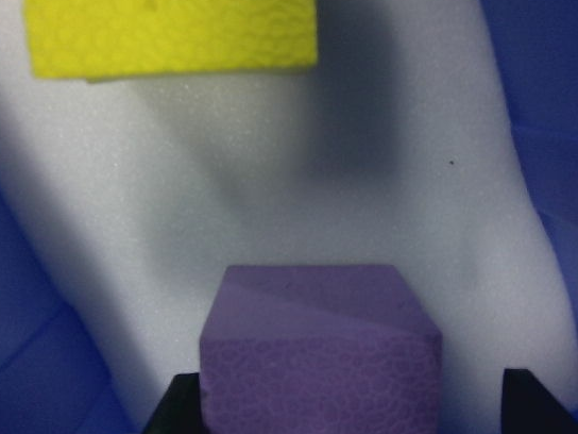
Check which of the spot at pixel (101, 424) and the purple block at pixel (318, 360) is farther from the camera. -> The spot at pixel (101, 424).
